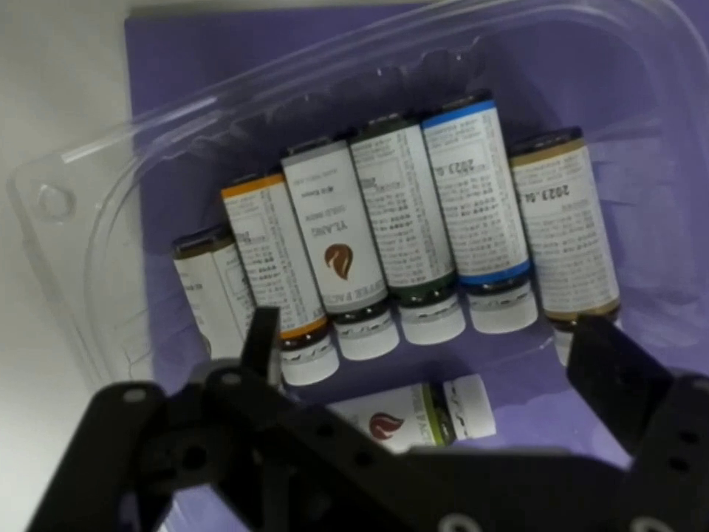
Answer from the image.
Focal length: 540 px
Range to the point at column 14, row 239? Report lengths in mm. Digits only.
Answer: 223
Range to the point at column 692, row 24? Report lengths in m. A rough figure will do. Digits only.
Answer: 0.18
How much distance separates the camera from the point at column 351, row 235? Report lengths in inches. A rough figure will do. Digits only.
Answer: 7
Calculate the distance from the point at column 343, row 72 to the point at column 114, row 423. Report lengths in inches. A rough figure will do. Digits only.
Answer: 6
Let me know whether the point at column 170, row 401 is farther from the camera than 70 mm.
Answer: yes
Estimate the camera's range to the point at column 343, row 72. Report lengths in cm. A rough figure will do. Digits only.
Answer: 19
